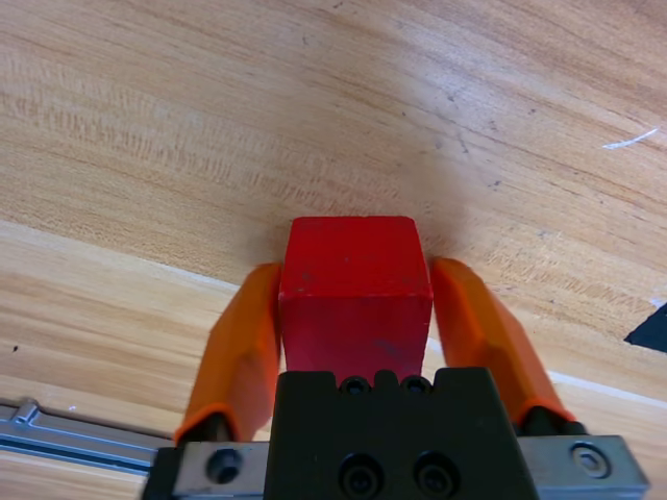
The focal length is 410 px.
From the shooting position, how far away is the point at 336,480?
0.06 meters

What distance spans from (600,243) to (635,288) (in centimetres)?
2.8

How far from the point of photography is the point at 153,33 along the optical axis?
106mm

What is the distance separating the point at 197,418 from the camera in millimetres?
86

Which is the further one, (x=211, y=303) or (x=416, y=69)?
(x=211, y=303)

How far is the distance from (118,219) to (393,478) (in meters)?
0.12

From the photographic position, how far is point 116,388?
0.631 feet

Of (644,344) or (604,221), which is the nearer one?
(604,221)

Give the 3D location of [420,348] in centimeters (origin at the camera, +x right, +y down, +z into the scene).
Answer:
(2.5, 2.7, 11.4)

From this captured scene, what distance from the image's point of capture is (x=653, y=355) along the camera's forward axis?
0.17m

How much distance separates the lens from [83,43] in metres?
0.11

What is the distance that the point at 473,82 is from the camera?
0.366 feet

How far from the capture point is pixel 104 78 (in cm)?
11.3

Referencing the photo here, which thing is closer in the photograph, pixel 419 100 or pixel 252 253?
pixel 419 100

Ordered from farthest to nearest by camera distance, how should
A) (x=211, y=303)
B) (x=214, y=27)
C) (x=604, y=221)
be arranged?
(x=211, y=303) > (x=604, y=221) > (x=214, y=27)

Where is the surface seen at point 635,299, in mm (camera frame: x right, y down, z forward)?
(115, 18, 155)

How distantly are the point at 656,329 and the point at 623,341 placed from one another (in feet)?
0.04

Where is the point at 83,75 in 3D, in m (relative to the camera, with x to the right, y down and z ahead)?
(-0.069, -0.049, 0.112)

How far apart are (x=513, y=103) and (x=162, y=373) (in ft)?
0.58

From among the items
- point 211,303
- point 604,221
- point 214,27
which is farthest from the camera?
point 211,303

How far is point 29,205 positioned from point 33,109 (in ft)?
0.12

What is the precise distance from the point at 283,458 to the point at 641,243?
0.14 m

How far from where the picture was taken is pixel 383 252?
116 mm
